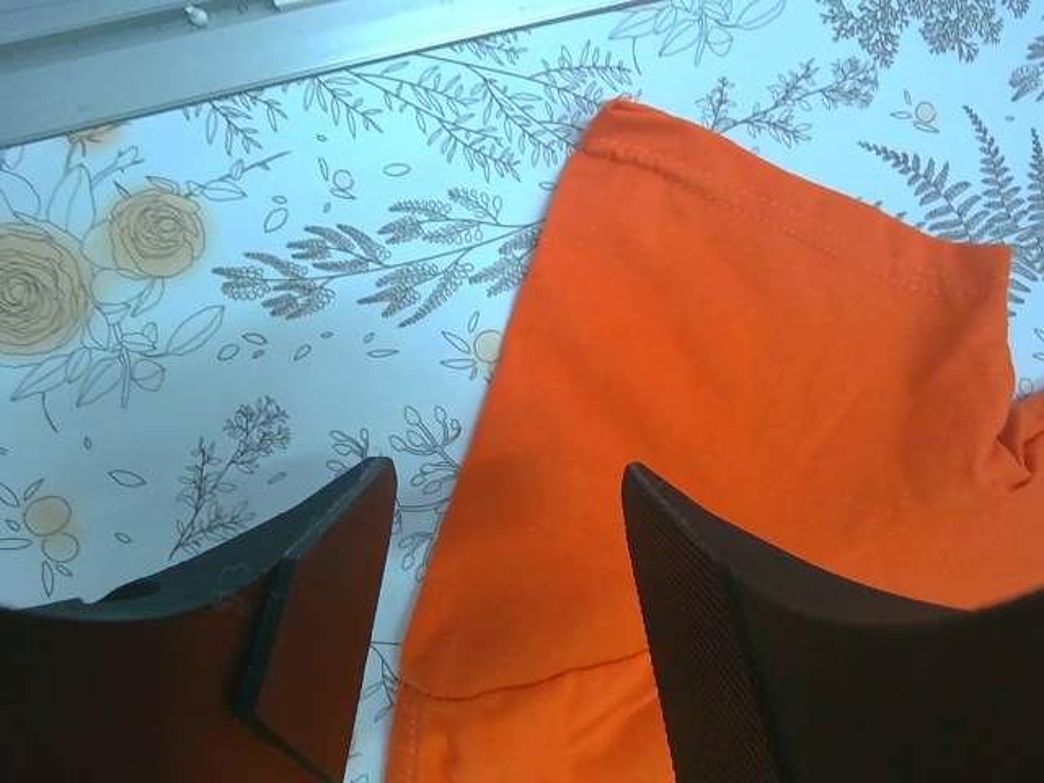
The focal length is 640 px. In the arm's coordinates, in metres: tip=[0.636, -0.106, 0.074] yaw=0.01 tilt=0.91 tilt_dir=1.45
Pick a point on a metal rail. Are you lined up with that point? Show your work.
Metal rail: pixel (245, 49)
Where the gripper would land if lowered straight down: (478, 458)
Offset right in the picture ≈ -0.074 m
Offset up in the picture ≈ 0.128 m
Picture right, in the arm's axes = (cos(yaw), sin(yaw)) = (cos(0.01), sin(0.01)) = (1.000, 0.010)
Picture up, in the arm's axes = (-sin(yaw), cos(yaw)) = (-0.010, 1.000)
Move = offset right · picture right + offset up · picture up = -0.074 · (1.000, 0.010) + 0.128 · (-0.010, 1.000) = (-0.075, 0.127) m
Goal = tip + move = (0.636, -0.106) + (-0.075, 0.127) = (0.561, 0.021) m
Distance to move = √((-0.075)² + 0.127²) = 0.147 m
Lined up (within 0.02 m)? 0.147 ≥ 0.02, so no
